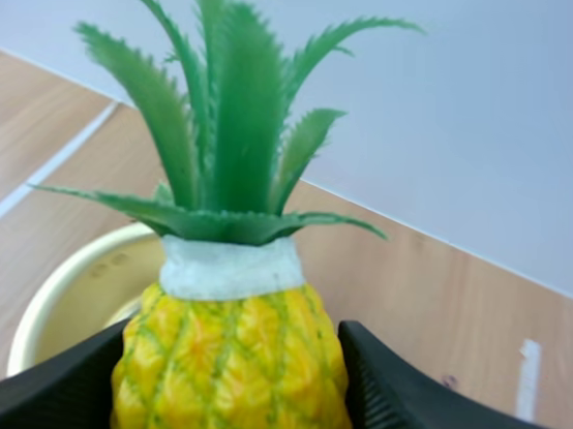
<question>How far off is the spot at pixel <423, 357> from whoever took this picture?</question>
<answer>12.2 inches</answer>
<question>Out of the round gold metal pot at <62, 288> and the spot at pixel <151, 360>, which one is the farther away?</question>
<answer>the round gold metal pot at <62, 288></answer>
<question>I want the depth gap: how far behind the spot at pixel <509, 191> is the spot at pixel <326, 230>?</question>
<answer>3.1 inches</answer>
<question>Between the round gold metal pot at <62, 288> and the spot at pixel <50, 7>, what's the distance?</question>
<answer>13.2 inches</answer>
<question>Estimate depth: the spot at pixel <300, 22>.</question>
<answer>11.2 inches</answer>
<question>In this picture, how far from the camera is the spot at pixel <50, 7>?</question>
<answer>16.4 inches</answer>
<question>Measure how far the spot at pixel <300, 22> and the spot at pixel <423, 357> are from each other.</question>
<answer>10.5 inches</answer>
